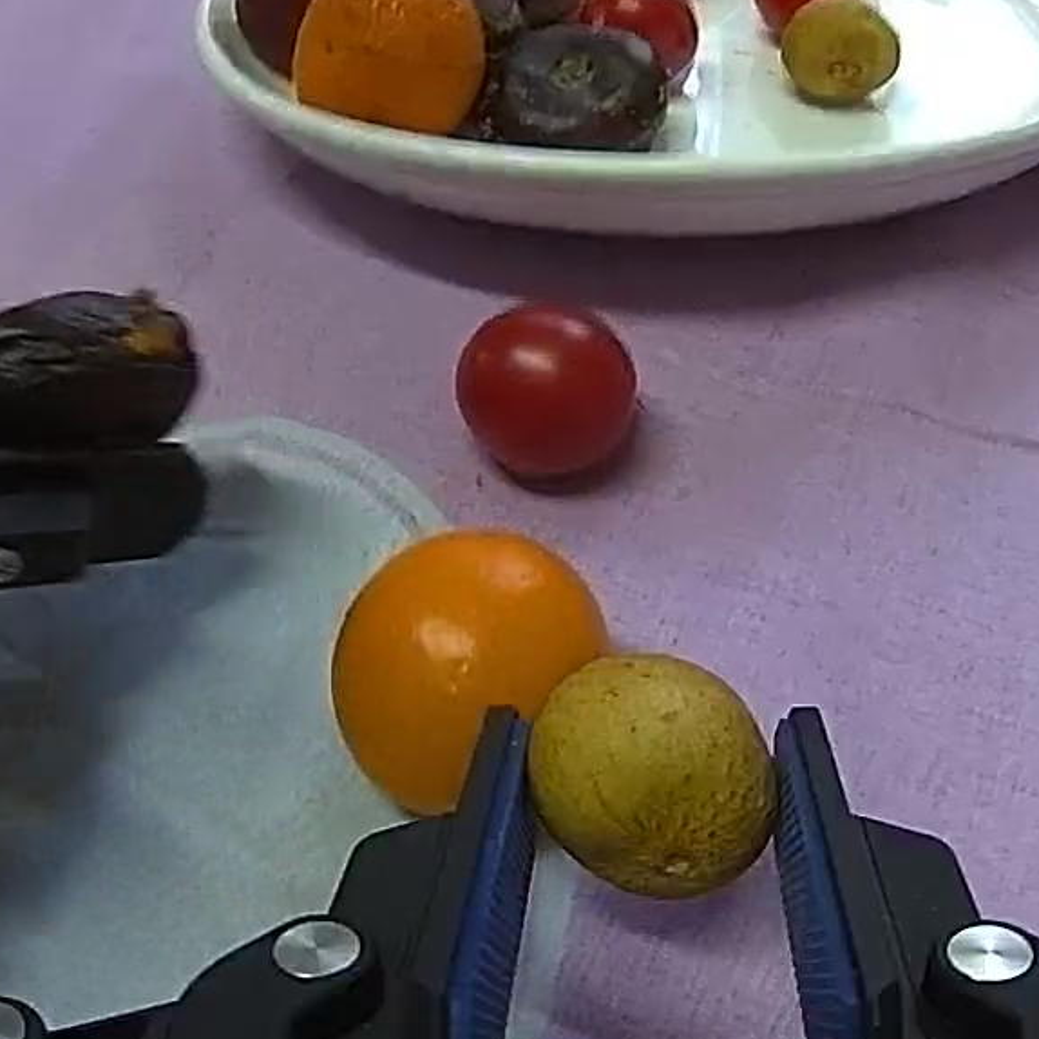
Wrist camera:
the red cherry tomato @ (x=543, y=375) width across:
2.8 centimetres
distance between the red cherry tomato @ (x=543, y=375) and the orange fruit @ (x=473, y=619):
5.2 centimetres
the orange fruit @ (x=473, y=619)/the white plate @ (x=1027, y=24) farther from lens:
The white plate
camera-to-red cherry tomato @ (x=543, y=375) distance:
17.6 centimetres
